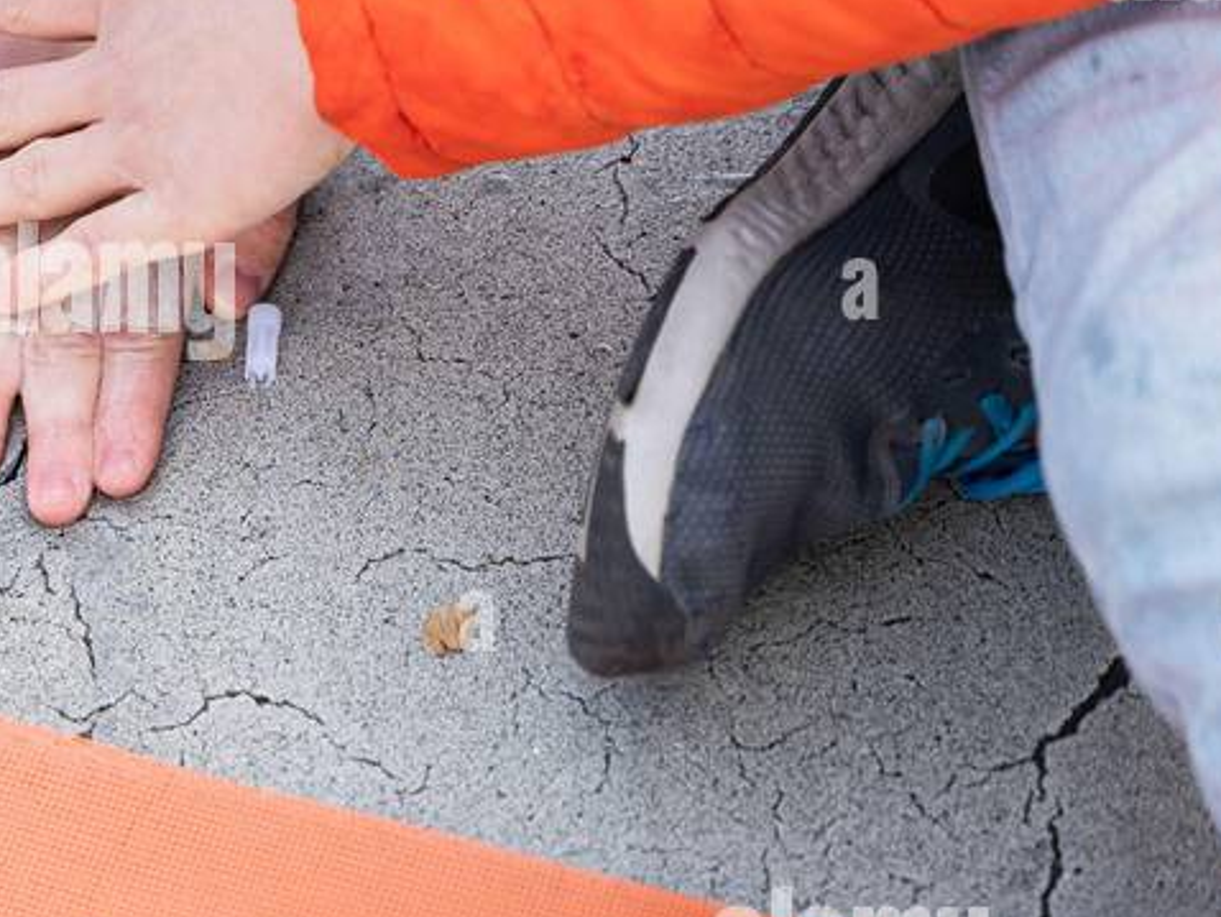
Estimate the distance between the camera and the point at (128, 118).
40.3 inches
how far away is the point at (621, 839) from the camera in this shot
39.8 inches
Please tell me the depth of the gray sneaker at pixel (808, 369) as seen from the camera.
39.2 inches
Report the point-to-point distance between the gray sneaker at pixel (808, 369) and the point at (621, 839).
5.6 inches
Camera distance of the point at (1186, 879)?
39.5 inches
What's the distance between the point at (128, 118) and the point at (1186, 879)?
14.3 inches
